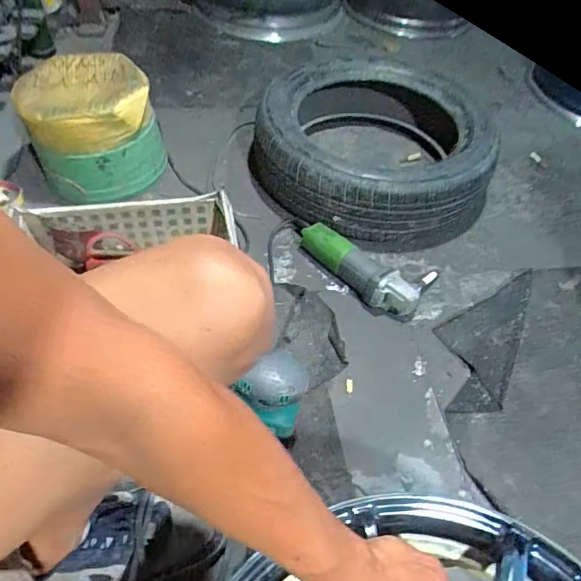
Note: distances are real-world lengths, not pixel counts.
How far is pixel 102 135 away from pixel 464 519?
0.82 meters

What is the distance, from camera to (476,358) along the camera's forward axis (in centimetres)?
75.2

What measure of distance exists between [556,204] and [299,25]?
1075 millimetres

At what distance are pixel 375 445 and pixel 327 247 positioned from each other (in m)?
0.36

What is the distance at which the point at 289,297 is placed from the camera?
814 millimetres

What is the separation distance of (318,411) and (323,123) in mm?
801

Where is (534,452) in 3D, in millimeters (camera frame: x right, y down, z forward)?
(358, 238, 662)

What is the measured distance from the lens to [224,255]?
0.995 feet

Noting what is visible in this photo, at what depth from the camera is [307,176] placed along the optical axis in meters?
0.84

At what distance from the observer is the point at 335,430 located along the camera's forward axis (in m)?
0.66

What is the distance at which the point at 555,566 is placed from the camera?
396 mm

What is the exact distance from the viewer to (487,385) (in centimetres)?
72.1

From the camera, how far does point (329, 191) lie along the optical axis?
82.7 centimetres

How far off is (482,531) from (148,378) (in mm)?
366

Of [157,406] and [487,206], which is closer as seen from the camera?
[157,406]

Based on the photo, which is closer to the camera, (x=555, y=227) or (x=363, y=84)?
(x=555, y=227)

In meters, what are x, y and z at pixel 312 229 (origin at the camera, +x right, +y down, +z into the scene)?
(0.041, -0.116, 0.863)

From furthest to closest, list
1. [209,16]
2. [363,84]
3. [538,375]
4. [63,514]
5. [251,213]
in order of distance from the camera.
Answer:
[209,16] > [363,84] > [251,213] > [538,375] > [63,514]

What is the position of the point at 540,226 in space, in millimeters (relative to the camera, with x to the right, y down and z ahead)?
(548, -141, 991)

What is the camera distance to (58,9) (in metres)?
1.44

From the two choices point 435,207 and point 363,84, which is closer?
point 435,207

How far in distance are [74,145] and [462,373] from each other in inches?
31.62

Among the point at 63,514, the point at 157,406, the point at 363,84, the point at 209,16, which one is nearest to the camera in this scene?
the point at 157,406
